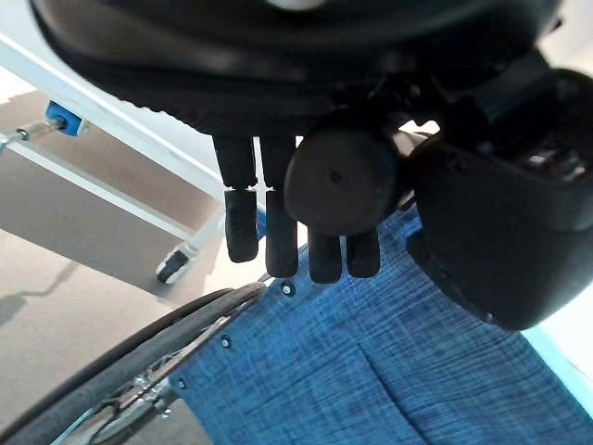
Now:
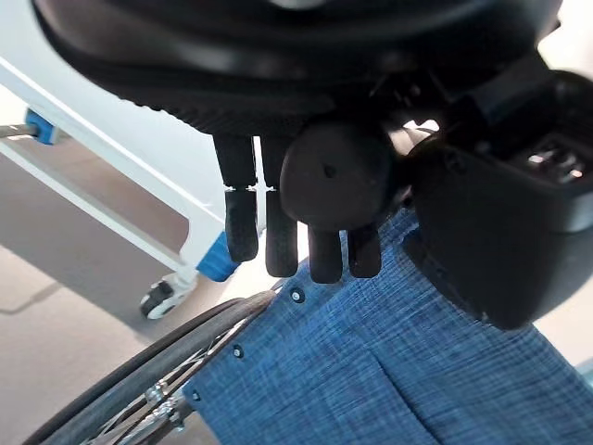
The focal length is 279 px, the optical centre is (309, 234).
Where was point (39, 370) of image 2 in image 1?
[83, 338]
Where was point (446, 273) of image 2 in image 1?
on the gripper
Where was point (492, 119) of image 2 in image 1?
on the gripper
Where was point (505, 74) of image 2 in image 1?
on the gripper
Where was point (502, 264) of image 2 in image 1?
on the gripper
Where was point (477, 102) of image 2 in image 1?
on the gripper
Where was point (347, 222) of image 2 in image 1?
on the gripper
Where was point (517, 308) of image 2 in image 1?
on the gripper
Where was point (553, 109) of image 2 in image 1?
on the gripper
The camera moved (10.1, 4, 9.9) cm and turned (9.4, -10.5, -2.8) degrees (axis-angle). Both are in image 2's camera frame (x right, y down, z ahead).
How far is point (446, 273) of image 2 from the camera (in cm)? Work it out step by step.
In image 1: it moves with the camera, so can't triangulate
Depth by eye ≈ 7.7 cm
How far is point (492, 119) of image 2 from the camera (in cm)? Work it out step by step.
In image 1: it moves with the camera, so can't triangulate
Depth by eye ≈ 5.2 cm
